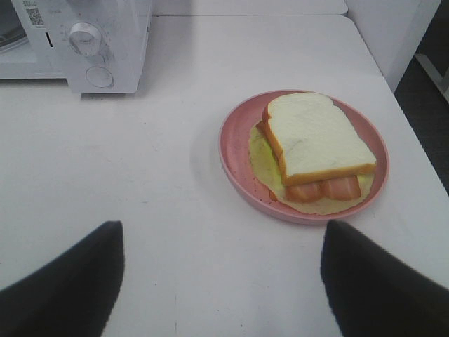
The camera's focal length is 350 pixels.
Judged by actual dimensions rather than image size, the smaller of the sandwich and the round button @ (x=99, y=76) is the round button.
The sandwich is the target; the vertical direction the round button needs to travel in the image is down.
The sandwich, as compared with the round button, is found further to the right in the image.
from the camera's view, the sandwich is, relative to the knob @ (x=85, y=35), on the right.
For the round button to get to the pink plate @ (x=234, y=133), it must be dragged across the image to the right.
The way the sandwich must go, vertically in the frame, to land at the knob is up.
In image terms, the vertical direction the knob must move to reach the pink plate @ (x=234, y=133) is down.
